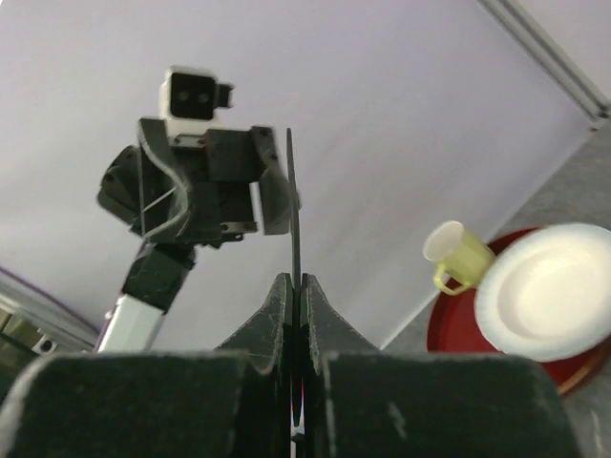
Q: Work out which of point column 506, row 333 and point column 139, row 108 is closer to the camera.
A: point column 506, row 333
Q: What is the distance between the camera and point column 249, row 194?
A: about 34.4 cm
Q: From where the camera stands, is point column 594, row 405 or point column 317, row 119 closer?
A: point column 594, row 405
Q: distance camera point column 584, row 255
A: about 49.2 cm
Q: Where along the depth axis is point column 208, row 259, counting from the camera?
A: about 79.1 cm
